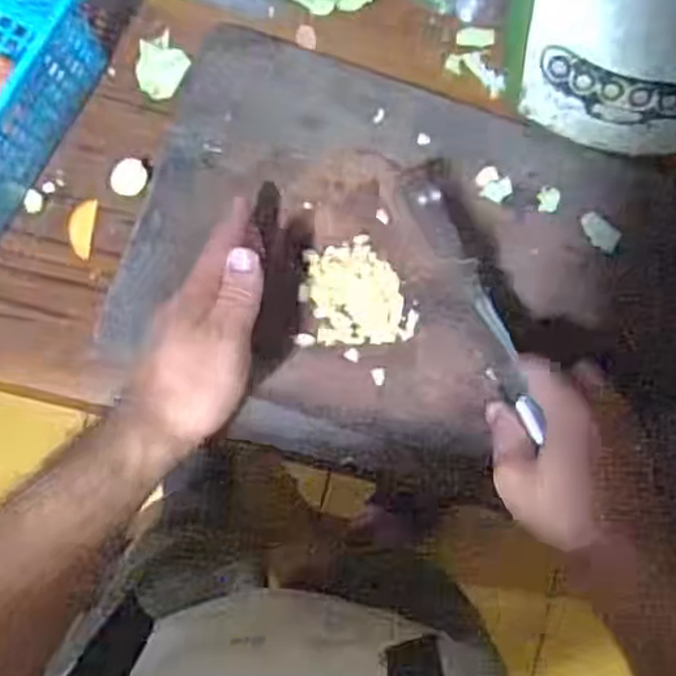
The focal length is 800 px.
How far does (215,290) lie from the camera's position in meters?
0.451

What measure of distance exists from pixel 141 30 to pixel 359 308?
0.851ft

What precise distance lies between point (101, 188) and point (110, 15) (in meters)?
0.126

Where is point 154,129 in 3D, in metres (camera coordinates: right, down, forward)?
(-0.130, -0.149, 0.585)

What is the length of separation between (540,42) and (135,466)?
0.348 metres

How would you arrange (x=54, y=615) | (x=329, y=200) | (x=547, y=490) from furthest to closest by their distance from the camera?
(x=329, y=200) → (x=547, y=490) → (x=54, y=615)

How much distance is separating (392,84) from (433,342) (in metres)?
0.186

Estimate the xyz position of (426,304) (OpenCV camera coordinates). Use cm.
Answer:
(6.2, -2.3, 55.5)

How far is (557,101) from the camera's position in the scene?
516 millimetres

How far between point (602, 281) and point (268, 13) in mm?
309

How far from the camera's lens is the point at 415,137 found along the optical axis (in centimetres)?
56.4

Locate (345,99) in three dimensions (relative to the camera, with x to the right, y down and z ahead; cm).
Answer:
(0.6, -16.9, 56.7)

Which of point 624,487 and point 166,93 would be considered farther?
point 166,93

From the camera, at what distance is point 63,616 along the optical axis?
1.238ft

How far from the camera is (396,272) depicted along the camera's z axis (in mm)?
558

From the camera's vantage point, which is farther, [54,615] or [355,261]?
[355,261]

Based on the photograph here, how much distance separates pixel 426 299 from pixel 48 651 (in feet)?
1.028

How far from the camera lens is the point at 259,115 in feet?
1.863

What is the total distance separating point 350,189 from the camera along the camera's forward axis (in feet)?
1.856

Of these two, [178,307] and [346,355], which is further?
[346,355]

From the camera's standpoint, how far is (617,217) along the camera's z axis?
54.5 centimetres

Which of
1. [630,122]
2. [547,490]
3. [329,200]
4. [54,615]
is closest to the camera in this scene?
[54,615]

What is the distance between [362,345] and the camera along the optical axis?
1.818 ft
